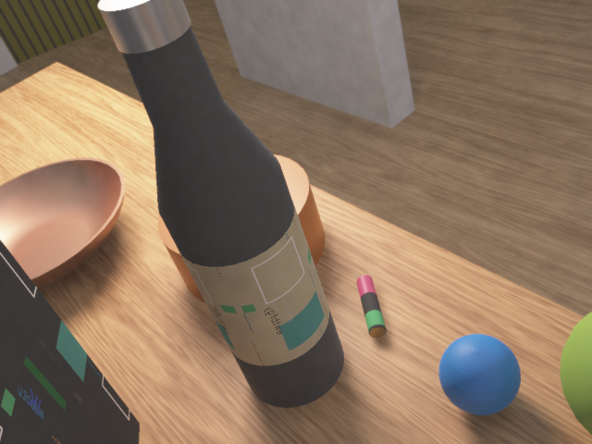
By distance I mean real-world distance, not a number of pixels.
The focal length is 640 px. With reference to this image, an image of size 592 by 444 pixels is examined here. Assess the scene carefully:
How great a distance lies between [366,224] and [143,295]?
17.0 cm

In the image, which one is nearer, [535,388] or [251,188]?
[251,188]

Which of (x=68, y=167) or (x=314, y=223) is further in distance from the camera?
(x=68, y=167)

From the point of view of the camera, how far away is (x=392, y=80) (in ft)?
6.068

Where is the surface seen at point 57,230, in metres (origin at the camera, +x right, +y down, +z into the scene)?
(-0.205, 0.008, 0.548)

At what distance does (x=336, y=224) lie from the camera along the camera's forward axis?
46.6 centimetres

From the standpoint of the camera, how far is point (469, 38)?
2225 millimetres

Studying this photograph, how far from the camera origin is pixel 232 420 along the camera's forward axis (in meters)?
0.362

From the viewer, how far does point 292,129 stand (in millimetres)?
2077

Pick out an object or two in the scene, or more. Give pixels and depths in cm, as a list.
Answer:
- bowl (59, 215): 56.6 cm
- battery (371, 306): 38.5 cm

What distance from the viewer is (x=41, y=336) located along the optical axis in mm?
291

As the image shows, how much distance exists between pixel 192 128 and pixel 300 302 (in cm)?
10.7

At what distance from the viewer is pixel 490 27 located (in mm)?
2245

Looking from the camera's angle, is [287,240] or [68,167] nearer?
[287,240]

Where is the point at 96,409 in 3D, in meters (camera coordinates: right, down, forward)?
(-0.102, 0.096, 0.325)

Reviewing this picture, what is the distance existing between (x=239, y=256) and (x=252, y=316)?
1.57 inches

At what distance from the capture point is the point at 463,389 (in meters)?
0.305

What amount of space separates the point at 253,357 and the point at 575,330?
0.514 ft
